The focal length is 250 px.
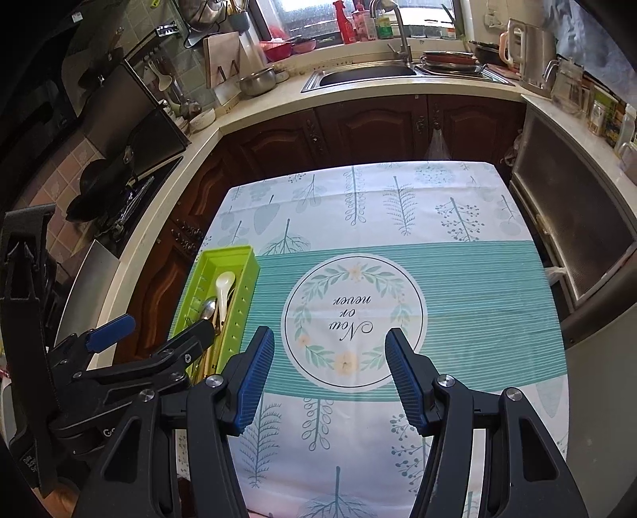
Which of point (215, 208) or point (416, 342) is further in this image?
point (215, 208)

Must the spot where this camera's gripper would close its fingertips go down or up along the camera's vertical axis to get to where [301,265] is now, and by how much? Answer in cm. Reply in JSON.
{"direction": "up", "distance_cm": 5.0}

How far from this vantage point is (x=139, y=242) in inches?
16.68

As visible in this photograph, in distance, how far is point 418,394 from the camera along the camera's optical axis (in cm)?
7.6

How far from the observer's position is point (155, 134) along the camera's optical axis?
0.60 m

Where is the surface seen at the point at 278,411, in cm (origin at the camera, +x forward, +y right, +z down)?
(28.5, -6.9, 18.3)

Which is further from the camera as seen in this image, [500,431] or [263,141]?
[263,141]

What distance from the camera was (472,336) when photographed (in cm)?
27.6

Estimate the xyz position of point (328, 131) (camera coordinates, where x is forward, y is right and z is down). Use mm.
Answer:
(729, -4, -482)

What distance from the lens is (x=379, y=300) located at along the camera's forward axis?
1.104 ft

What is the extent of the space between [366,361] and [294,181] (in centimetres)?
42.5

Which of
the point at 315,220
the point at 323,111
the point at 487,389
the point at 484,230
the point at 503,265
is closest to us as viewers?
the point at 487,389

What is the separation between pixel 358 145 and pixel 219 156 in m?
0.50

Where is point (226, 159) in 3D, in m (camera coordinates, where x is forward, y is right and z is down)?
(0.779, -0.383, -0.423)

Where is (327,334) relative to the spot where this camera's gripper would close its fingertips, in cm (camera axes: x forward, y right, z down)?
(20.0, -0.4, 4.7)

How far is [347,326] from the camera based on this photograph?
328 mm

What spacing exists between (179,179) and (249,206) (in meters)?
0.25

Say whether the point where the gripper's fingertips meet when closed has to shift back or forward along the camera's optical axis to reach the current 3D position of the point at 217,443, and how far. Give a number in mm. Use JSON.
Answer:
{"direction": "back", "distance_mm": 78}

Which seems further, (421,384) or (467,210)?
(467,210)

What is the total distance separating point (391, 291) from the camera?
13.36 inches

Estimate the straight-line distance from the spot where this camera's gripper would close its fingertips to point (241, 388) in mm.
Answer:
62

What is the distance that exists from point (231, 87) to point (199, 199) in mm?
628

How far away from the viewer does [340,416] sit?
26.6 centimetres

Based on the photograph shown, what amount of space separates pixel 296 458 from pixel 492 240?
0.44m

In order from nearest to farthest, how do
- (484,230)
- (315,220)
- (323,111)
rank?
(484,230)
(315,220)
(323,111)

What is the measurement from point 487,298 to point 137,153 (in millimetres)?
1152

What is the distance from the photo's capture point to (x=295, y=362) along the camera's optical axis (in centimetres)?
31.7
